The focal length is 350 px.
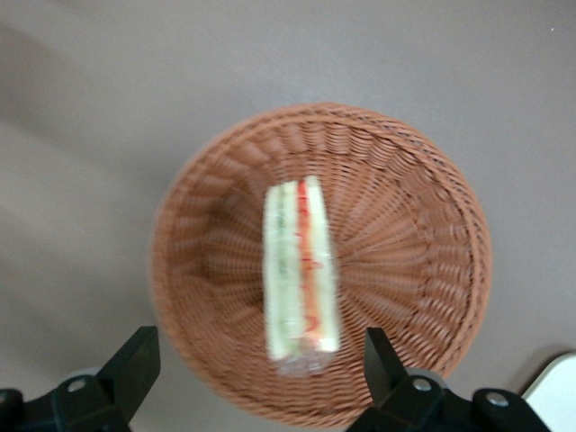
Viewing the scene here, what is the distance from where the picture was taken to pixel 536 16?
0.30 m

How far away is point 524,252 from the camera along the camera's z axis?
13.55 inches

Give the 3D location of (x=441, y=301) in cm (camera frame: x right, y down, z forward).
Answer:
(14.0, 7.4, 32.2)

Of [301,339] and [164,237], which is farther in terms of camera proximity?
[164,237]

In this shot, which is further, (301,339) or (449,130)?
(449,130)

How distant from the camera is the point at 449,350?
0.30 m

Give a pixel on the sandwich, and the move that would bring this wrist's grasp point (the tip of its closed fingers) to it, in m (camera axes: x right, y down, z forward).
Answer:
[302,270], offset (0.021, -0.016, 0.094)

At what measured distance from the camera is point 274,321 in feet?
0.79

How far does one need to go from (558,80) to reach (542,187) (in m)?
0.10

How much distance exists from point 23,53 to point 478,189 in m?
0.45

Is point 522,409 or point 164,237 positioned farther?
point 164,237

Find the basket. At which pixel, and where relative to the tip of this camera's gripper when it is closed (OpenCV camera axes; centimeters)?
(423,270), offset (14.0, -0.5, 17.1)

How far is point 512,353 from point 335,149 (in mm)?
285

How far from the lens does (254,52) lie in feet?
1.05

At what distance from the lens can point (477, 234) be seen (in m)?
0.28

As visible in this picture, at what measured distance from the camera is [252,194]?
13.08 inches

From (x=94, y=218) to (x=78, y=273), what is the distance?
0.06m

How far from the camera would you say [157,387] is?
0.39 m

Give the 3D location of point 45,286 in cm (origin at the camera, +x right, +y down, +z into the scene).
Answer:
(-26.2, 7.1, 37.1)
